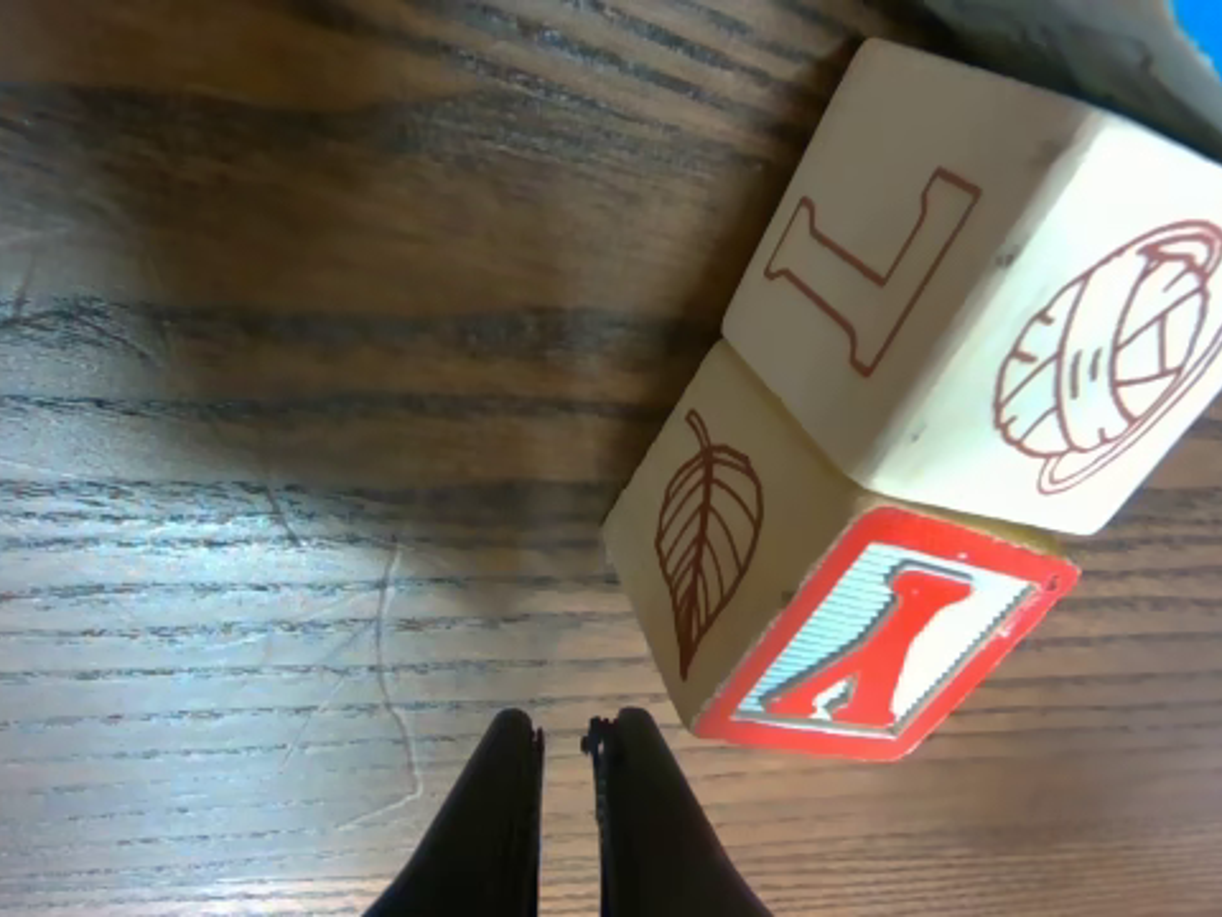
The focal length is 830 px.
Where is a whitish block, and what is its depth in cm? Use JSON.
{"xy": [1024, 278], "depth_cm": 5.7}
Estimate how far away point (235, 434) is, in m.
0.083
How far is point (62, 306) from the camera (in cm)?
7.2
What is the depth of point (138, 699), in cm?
10.0
